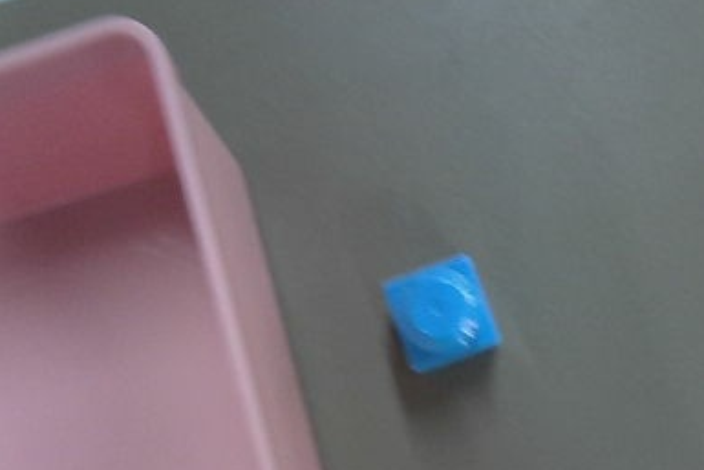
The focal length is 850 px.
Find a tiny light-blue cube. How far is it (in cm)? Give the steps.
Location: (439, 308)
Edges: (424, 268), (458, 361)
Span in pixels = √((458 − 424)² + (361 − 268)²) = 99 px
Actual span ≈ 3.7 cm
Depth = focal length × actual span / span in pixels = 850 × 3.7 / 99 = 31.8 cm
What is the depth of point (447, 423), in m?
0.318
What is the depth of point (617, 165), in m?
0.321
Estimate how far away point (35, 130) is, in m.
0.288
